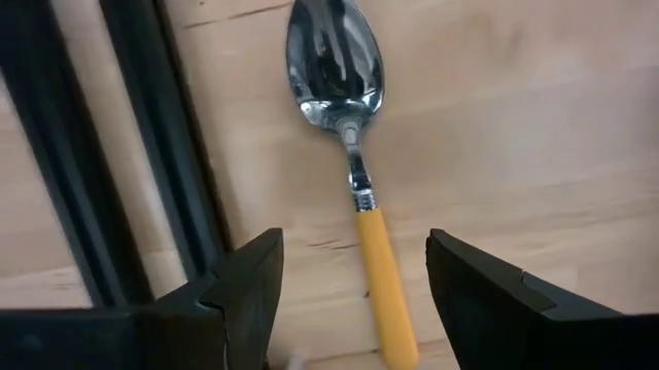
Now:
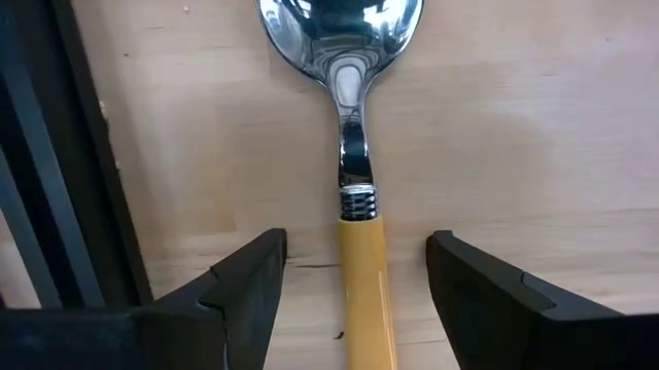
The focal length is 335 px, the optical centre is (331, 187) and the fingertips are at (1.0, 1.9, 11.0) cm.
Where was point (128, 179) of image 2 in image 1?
[226, 203]
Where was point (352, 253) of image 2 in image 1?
[367, 231]
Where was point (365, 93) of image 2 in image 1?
[360, 135]
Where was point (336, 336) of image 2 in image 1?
[364, 295]
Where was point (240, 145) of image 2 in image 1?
[290, 174]
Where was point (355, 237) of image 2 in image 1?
[365, 223]
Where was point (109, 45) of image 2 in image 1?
[213, 129]
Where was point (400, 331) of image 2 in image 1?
[409, 288]
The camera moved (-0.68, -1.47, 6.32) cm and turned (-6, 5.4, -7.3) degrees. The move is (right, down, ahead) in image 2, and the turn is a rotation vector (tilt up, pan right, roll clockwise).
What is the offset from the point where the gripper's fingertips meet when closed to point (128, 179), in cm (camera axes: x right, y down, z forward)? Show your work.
Same point in image 1: (226, 203)
Lens distortion: small
Corrected for the turn = (226, 203) rotated by (6, -5.4, 7.3) degrees = (191, 152)
Parallax in x = 191 − 128 = 63 px
Pixels from centre = 191 − 331 = -140 px
Depth = (focal length × move right − pixels from centre × move ahead) ÷ parallax = (335 × (-0.68) − (-140) × 6.32) ÷ 63 = (-227.8 − (-884.8)) ÷ 63 = 657 ÷ 63 = 10.4 cm
Right of the camera = (x − centre x) × depth ÷ focal length = (128 − 331) × 10.4 ÷ 335 = -6.3 cm
Down from the camera = (y − centre y) × depth ÷ focal length = (179 − 187) × 10.4 ÷ 335 = -0.2 cm
Offset = (right, down, depth) − fingertips = (-6.3, -0.2, 10.4) − (1.0, 1.9, 11.0) = (-7.3, -2.1, -0.6) cm
Would the fingertips close on that exact spot? no
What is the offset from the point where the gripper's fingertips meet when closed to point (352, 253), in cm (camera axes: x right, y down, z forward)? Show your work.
Same point in image 1: (367, 231)
Lens distortion: small
Corrected for the turn = (367, 231) rotated by (6, -5.4, 7.3) degrees = (332, 198)
Parallax in y = 198 − 253 = -55 px
Pixels from centre = 198 − 187 = 11 px
Depth = (focal length × move down − pixels from centre × move ahead) ÷ parallax = (335 × (-1.47) − 11 × 6.32) ÷ (-55) = (-492.45 − 69.52) ÷ (-55) = -561.97 ÷ (-55) = 10.2 cm
Right of the camera = (x − centre x) × depth ÷ focal length = (352 − 331) × 10.2 ÷ 335 = 0.6 cm
Down from the camera = (y − centre y) × depth ÷ focal length = (253 − 187) × 10.2 ÷ 335 = 2.0 cm
Offset = (right, down, depth) − fingertips = (0.6, 2.0, 10.2) − (1.0, 1.9, 11.0) = (-0.4, 0.1, -0.8) cm
Would the fingertips close on that exact spot? yes
